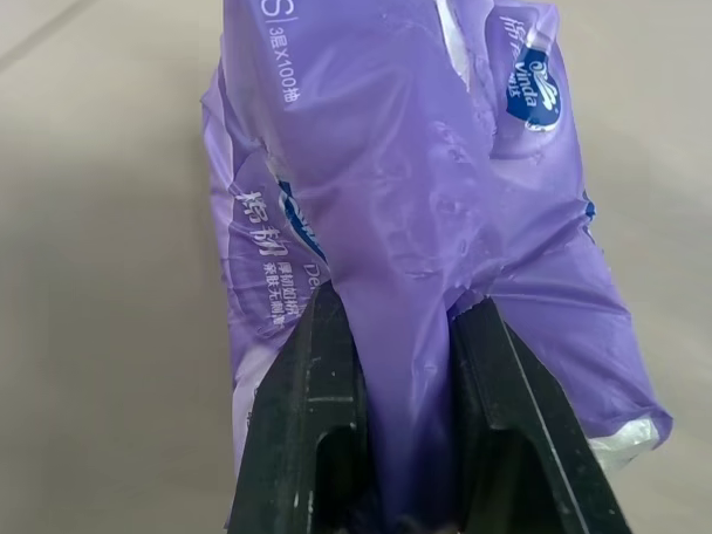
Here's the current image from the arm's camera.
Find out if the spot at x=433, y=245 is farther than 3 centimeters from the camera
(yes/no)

yes

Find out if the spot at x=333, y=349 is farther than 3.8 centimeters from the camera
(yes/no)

yes

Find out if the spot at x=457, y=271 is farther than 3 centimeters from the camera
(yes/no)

yes

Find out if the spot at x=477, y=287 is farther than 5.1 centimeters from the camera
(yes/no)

yes

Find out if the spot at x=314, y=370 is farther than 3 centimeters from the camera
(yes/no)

yes

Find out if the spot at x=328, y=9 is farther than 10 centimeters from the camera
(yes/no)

no

